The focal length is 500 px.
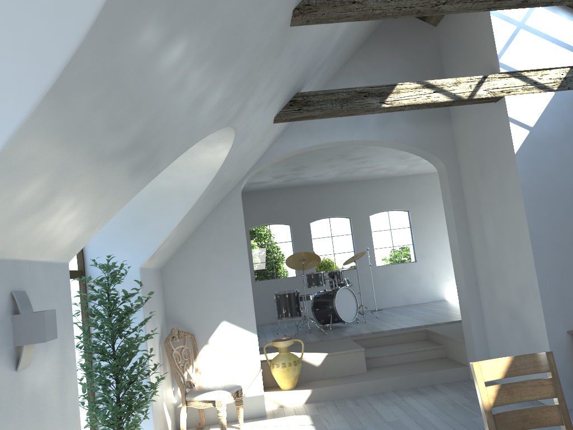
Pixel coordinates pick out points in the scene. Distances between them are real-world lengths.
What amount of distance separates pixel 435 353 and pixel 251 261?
5.07m

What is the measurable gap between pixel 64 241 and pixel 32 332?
1.82ft

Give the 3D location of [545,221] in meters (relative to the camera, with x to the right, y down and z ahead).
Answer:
(2.55, 0.07, 4.89)

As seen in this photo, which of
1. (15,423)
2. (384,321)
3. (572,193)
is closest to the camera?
(15,423)

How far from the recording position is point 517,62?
5074 millimetres

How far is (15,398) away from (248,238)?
9077 millimetres

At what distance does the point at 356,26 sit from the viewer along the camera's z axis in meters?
4.94

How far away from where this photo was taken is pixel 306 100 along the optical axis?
16.0 ft

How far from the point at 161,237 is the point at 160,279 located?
1.13 meters

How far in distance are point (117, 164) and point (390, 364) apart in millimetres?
5534

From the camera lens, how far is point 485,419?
8.59 ft

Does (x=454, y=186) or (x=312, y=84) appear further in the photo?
(x=454, y=186)

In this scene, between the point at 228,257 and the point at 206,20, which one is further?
the point at 228,257

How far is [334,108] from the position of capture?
4.88 metres

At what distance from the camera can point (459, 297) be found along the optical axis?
6.24 m

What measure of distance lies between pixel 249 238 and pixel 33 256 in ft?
29.2

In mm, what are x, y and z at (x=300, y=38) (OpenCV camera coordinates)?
(100, -1235, 3483)

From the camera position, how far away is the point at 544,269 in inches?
190

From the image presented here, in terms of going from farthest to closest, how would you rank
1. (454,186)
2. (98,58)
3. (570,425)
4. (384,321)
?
(384,321)
(454,186)
(570,425)
(98,58)

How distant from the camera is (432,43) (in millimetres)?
6399

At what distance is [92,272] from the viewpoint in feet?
15.1

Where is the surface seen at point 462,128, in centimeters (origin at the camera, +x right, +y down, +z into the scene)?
(213, -105, 602)

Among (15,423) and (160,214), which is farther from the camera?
(160,214)
